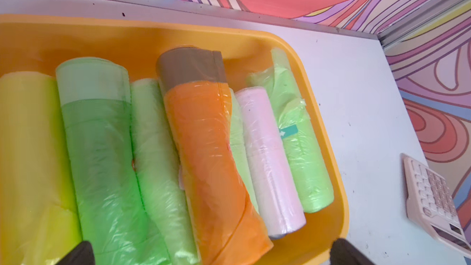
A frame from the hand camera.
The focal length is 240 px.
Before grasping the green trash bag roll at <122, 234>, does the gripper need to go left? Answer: Yes.
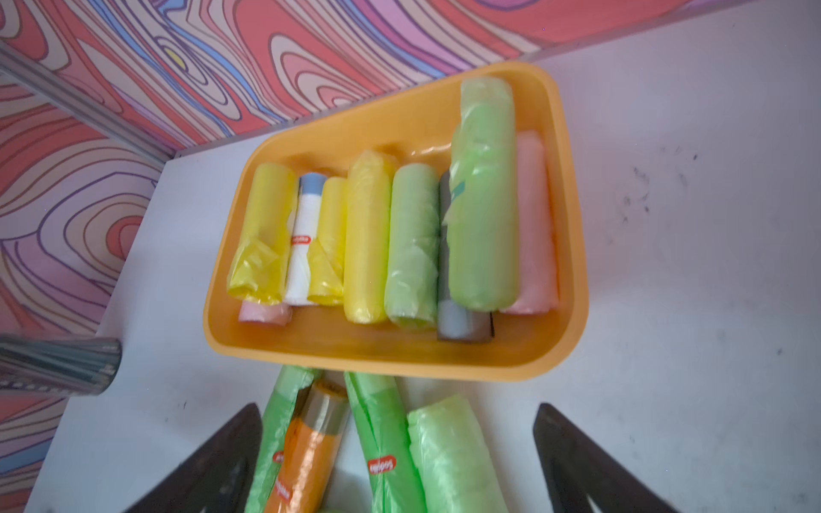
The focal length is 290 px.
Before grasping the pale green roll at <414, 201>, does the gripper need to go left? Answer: No.
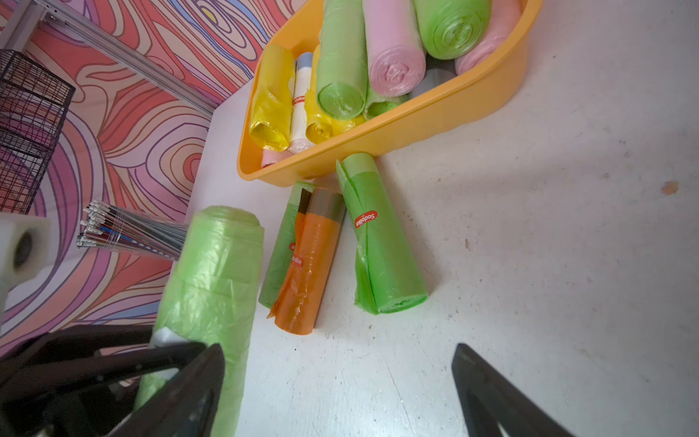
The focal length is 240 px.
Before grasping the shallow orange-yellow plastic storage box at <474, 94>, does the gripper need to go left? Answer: No.
